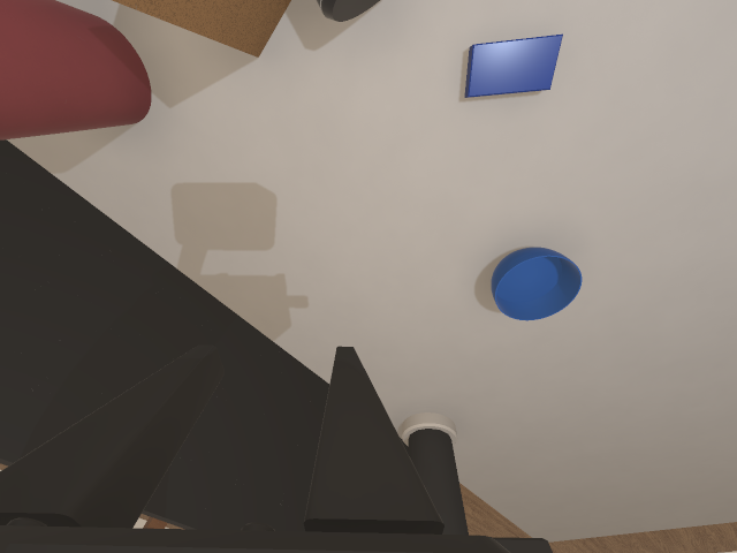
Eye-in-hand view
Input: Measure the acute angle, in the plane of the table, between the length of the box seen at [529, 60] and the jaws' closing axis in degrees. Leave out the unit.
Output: 4
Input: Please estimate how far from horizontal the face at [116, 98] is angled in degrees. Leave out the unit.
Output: 87
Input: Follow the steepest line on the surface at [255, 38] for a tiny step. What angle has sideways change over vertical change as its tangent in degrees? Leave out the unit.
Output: 0
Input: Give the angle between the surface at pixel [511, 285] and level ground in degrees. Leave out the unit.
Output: 0
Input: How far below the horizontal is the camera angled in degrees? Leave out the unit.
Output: 57
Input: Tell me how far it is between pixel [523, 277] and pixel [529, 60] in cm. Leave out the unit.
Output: 18
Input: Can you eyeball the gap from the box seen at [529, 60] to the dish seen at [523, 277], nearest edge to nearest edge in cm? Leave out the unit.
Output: 12
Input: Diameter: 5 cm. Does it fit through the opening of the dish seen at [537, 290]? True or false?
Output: true
